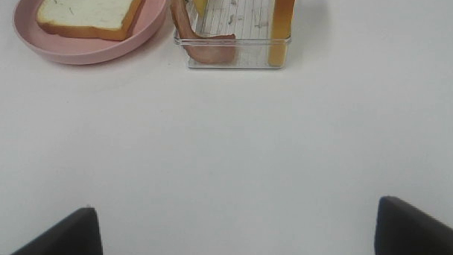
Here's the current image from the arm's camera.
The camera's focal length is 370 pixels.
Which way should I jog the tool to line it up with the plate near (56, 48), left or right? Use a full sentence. To line up with the plate near (56, 48), the gripper must shift left.
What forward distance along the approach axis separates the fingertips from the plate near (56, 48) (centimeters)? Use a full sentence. Depth-wise, along the approach, the plate near (56, 48) lies in front of the fingers by 39 cm.
